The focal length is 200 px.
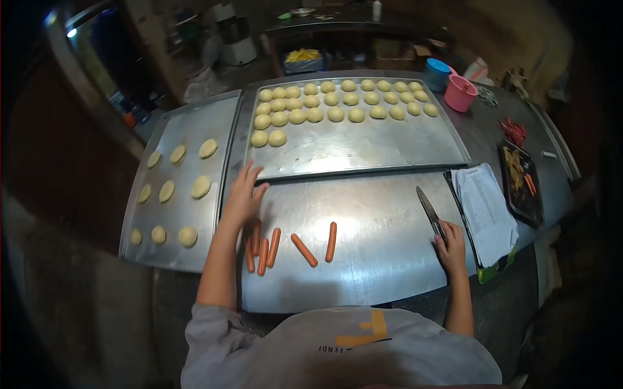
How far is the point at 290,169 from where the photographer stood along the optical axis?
0.556 metres

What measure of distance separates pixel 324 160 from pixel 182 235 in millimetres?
449

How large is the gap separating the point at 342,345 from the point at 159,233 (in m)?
0.574

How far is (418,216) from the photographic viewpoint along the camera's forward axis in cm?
45.0

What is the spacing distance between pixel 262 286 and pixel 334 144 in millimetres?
438

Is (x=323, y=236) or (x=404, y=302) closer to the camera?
(x=323, y=236)

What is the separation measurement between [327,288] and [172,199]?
55.1 centimetres

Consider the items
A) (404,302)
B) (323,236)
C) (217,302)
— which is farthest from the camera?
(404,302)

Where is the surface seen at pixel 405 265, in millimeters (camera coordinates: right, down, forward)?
(233, 178, 402)

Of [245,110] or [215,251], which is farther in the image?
[245,110]

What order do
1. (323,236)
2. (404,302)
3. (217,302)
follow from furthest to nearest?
(404,302) > (323,236) > (217,302)

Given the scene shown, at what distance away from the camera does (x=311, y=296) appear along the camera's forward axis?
40.0 centimetres

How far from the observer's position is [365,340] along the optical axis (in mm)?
200

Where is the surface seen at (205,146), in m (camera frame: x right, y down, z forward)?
(-0.343, -0.147, 0.609)

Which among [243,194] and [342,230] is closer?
[243,194]

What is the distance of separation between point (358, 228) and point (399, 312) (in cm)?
24.0

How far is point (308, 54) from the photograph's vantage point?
153.9 cm

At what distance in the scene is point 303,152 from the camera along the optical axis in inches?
22.78

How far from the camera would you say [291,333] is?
0.742ft

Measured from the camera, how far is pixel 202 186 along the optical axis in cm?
54.1

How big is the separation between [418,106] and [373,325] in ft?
2.324

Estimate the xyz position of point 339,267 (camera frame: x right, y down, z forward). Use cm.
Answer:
(7.5, 17.6, 42.3)

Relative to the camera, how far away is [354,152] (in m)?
0.558
